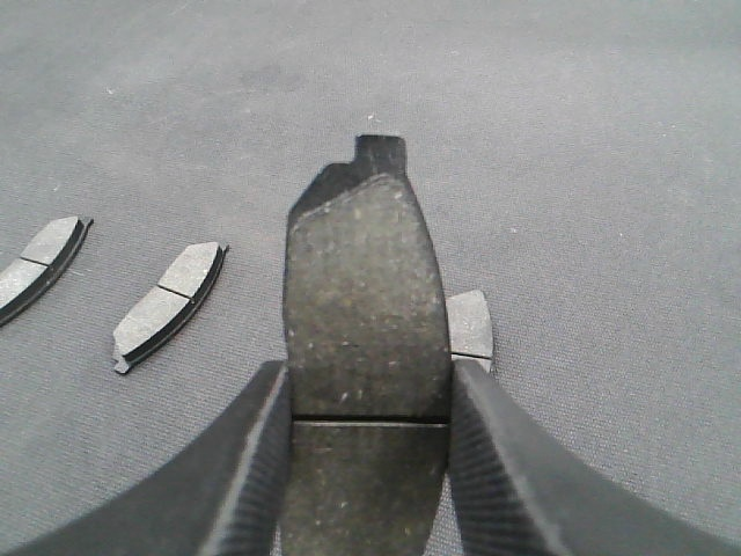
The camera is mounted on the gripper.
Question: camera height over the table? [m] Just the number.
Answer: 0.318

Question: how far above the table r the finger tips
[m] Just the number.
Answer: 0.207

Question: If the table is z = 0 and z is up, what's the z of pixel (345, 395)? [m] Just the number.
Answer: 0.214

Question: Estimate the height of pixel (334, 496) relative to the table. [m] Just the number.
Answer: 0.197

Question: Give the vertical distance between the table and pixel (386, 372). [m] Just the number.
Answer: 0.216

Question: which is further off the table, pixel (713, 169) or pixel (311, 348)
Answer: pixel (311, 348)

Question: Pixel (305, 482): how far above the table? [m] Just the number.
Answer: 0.200

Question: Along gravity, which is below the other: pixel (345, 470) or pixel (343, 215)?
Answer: pixel (345, 470)

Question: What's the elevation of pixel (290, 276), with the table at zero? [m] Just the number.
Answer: 0.231

